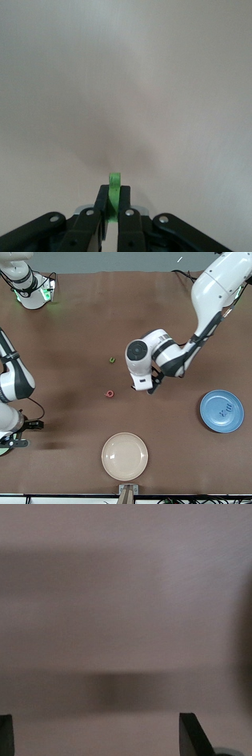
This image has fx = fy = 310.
Operator: Give an estimate of the distance between the surface at (173, 579) and the surface at (106, 755). Use mm. No need to be exact. Tell me briefly.
Robot: roughly 128 mm
Operator: How much further from the lens than the surface at (202, 754) is the surface at (106, 755), in mm? No need to be exact. Tell me briefly.
Robot: The gap is 100 mm.
Operator: the depth at the surface at (173, 579), in mm? No need to be exact. Tell me briefly.
Robot: Close to 198 mm.
Operator: How much distance separates the camera from the surface at (129, 715), in mm? No need to be exact. Tell me briefly.
Robot: Looks like 214 mm.
Operator: Determine whether the surface at (235, 596) is positioned at a distance of less than 100 mm from the camera.
Robot: no
